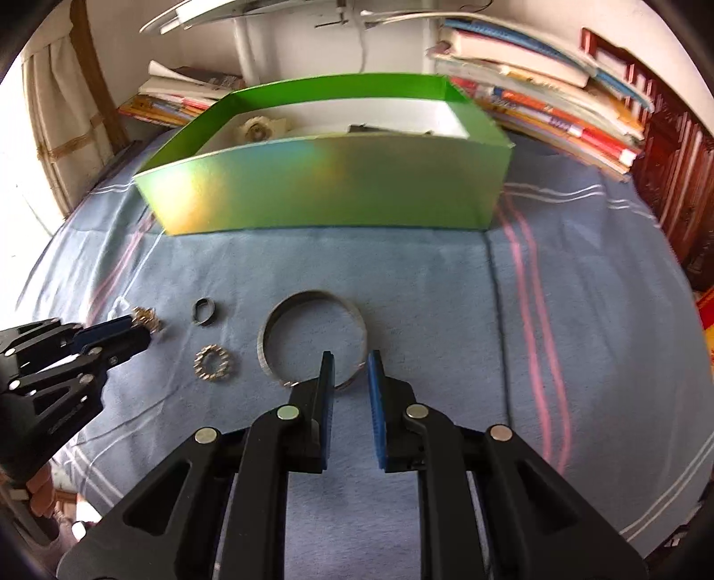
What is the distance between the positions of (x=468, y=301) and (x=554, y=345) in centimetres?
6.4

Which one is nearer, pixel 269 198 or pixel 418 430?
pixel 418 430

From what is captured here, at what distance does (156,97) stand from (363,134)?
1.764 feet

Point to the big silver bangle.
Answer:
[313, 339]

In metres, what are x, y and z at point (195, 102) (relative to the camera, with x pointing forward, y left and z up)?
(0.367, 0.301, 0.358)

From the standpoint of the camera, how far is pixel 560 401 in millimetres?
113

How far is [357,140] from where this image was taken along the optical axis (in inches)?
5.41

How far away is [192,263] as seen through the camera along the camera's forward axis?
0.627 feet

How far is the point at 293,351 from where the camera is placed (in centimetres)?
14.7

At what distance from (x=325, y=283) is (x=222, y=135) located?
0.251 metres

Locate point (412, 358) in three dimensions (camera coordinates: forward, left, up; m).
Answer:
(0.140, -0.031, -0.036)

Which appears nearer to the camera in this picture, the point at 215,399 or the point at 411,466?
the point at 411,466

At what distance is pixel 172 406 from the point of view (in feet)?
0.420

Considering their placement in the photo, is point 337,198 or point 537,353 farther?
point 337,198

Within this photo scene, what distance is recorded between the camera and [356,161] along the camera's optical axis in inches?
5.90

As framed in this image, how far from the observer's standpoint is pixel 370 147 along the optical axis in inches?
5.55

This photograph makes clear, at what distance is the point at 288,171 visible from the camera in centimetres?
15.7

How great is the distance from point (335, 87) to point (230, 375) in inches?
12.65
